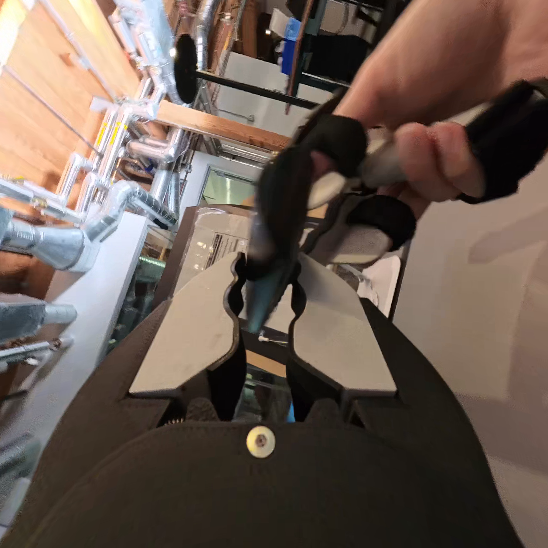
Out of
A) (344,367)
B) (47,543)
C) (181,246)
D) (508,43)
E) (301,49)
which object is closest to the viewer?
(47,543)

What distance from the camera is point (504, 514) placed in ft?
0.15

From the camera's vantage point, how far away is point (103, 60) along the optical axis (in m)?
2.23

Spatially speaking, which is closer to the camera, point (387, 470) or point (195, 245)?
point (387, 470)

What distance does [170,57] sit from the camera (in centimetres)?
270.1

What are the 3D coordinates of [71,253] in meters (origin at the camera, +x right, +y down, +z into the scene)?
(-1.959, -0.198, 2.317)

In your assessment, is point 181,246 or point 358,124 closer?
point 358,124

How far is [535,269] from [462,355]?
0.12 metres

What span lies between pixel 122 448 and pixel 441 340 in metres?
0.37

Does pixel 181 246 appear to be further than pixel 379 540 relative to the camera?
Yes

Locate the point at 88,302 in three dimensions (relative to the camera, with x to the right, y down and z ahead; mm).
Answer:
(-2022, 305, 2619)

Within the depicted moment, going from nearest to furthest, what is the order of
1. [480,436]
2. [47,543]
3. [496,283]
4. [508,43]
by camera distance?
[47,543], [508,43], [480,436], [496,283]

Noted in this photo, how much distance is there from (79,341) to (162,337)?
3308 millimetres

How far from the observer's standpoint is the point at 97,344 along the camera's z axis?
101.85 inches

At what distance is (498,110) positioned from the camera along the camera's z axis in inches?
4.03

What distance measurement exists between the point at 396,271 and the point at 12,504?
393.3 centimetres

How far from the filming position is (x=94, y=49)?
7.030 feet

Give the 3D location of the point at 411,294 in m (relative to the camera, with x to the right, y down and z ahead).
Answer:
(0.230, 0.034, 0.416)

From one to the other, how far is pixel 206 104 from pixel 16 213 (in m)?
2.77

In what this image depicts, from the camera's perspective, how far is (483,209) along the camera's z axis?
0.32 m

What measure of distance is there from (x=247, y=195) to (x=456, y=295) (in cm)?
471.1

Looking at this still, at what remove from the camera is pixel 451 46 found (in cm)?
10.8

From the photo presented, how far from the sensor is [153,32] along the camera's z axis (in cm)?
230.0
